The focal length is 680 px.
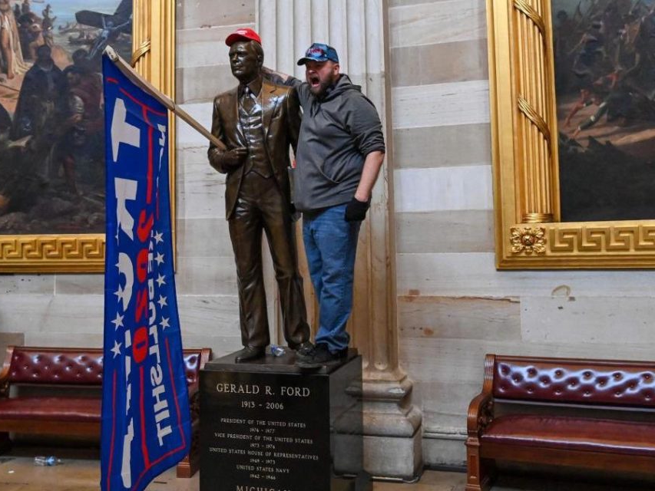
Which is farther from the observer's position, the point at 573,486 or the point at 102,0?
the point at 102,0

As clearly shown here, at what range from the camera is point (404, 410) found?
16.4 ft

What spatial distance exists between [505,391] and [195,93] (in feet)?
11.2

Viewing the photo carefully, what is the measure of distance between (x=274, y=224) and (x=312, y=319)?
140cm

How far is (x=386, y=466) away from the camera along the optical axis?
4.85 metres

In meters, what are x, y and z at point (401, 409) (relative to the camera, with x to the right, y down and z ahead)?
(0.54, 1.20, 5.00)

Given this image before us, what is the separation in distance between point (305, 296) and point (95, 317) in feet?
6.45

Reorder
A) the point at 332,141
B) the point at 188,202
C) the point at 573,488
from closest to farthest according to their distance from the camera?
the point at 332,141 < the point at 573,488 < the point at 188,202

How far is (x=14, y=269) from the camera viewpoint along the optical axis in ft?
19.3

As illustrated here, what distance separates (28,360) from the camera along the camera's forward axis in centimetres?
564

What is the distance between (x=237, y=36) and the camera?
12.7ft

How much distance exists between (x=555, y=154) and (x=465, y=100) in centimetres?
78

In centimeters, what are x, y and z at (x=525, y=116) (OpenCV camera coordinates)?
(144, -94, 502)

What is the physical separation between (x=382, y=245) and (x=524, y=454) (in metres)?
1.74

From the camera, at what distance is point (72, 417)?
4971 mm

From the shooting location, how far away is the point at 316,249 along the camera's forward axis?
3.94 meters

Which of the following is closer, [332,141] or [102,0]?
[332,141]

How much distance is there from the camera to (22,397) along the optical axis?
5.36 meters

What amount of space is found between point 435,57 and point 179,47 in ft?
7.10

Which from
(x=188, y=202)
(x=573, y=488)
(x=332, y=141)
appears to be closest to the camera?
(x=332, y=141)

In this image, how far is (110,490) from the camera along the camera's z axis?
2.69m

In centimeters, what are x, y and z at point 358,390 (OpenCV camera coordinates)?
(19, 89, 416)
